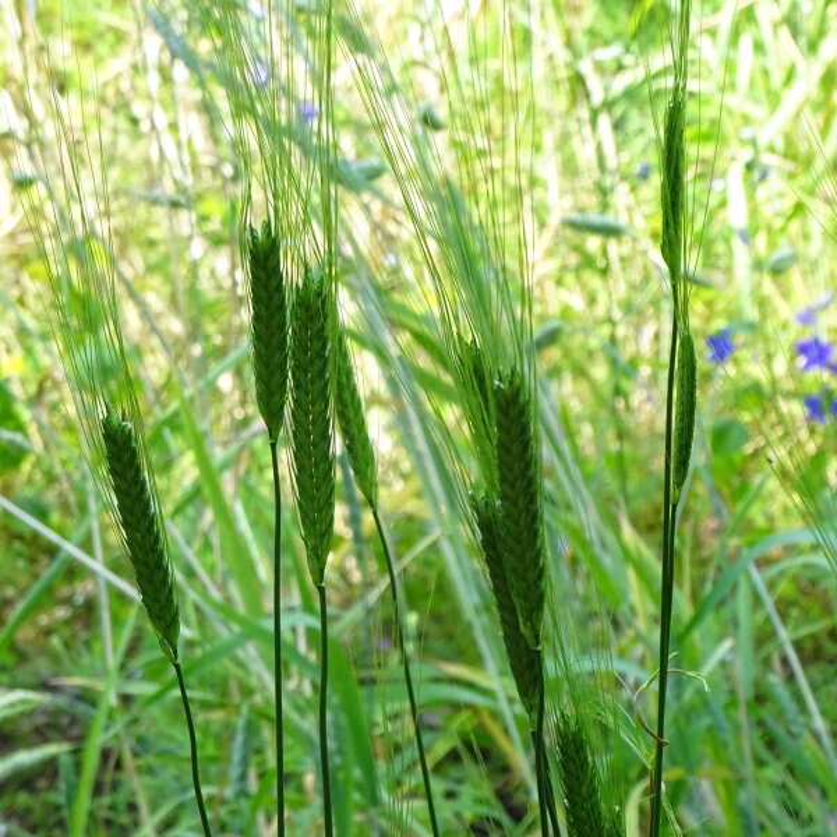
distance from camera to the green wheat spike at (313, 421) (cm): 48.2
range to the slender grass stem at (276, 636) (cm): 47.0
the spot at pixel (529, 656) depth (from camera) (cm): 46.9
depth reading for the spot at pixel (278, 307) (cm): 47.5
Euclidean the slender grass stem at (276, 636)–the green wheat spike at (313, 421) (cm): 5.1
